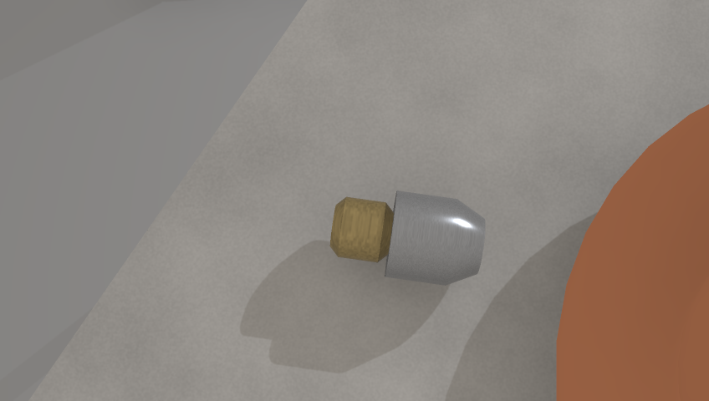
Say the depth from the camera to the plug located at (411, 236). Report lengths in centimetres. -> 20.4
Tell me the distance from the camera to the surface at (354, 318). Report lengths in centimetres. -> 22.1
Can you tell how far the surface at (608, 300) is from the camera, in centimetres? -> 20.7
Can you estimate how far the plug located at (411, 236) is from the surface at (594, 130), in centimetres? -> 6.2
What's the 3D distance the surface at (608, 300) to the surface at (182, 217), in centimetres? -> 10.6
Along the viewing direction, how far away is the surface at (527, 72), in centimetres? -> 23.3
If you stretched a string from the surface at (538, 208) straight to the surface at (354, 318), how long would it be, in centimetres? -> 5.4
